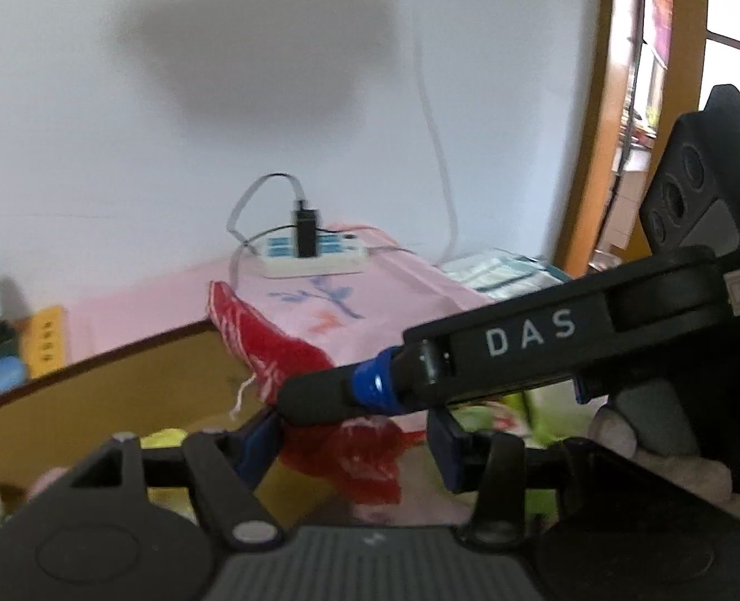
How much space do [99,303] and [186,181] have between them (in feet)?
0.732

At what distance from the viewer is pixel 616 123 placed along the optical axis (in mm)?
1252

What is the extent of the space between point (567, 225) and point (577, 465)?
151.8cm

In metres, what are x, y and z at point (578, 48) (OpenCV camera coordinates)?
(0.662, -0.817, 1.007)

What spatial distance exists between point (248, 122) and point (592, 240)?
1493 mm

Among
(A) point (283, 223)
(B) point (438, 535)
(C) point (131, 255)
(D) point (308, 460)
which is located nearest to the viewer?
(B) point (438, 535)

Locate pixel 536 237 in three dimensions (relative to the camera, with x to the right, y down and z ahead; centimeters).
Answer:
(56.9, -21.7, 131.6)

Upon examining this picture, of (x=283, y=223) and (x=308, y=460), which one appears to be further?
(x=283, y=223)

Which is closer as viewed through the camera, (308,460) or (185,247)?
(308,460)

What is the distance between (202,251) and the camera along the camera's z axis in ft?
2.017

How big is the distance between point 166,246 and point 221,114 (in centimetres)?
21.5

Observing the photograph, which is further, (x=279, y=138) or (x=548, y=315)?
(x=279, y=138)

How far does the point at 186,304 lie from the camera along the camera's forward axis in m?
0.532

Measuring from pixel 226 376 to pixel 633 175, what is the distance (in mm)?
1867

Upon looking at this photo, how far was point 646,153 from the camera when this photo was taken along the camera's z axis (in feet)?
5.008

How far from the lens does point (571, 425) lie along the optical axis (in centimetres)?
32.6

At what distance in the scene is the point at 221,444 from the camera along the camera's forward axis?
0.098m

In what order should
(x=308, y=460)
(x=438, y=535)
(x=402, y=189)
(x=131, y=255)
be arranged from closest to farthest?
(x=438, y=535)
(x=308, y=460)
(x=131, y=255)
(x=402, y=189)

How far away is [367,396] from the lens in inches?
4.45

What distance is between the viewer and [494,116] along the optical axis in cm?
90.8

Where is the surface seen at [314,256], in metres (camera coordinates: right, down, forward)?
(-0.083, -0.067, 0.611)

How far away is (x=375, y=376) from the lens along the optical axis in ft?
0.363

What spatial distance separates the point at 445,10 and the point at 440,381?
0.854 metres
